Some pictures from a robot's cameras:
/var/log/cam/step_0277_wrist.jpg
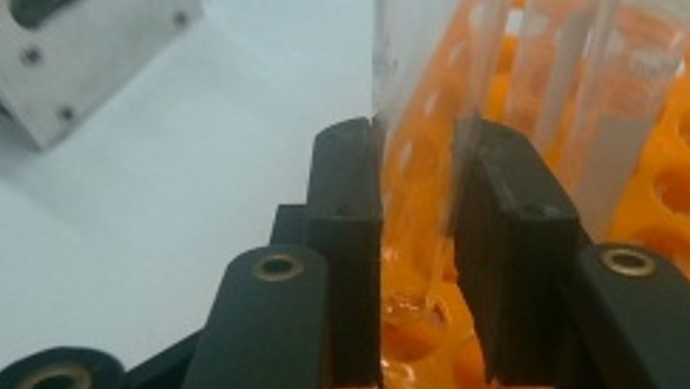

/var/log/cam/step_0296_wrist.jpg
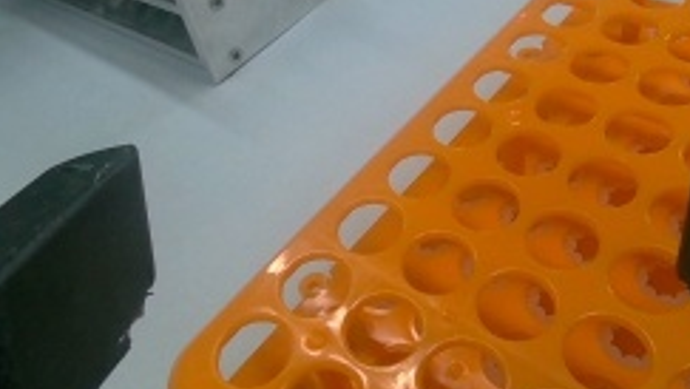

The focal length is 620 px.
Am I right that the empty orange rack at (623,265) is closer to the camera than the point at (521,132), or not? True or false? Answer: True.
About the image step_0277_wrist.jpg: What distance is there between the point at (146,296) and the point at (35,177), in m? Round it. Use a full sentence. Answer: Between the point at (146,296) and the point at (35,177), the distance is 0.08 meters.
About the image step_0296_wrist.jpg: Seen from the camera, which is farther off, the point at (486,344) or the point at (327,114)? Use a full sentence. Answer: Between the point at (486,344) and the point at (327,114), the one lying at greater depth is the point at (327,114).
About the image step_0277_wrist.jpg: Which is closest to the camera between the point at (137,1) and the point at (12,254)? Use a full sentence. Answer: From the camera's viewpoint, the closer of the point at (137,1) and the point at (12,254) is the point at (12,254).
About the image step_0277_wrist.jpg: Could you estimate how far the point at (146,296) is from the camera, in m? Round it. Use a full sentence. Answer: The depth of the point at (146,296) is 0.21 meters.
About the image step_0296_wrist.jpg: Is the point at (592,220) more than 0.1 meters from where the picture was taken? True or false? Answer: True.
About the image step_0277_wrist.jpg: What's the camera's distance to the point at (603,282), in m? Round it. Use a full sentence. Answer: The distance between the lens and the point at (603,282) is 0.07 meters.
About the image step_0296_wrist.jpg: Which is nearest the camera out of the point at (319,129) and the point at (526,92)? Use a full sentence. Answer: The nearer to the camera, of the point at (319,129) and the point at (526,92), is the point at (526,92).
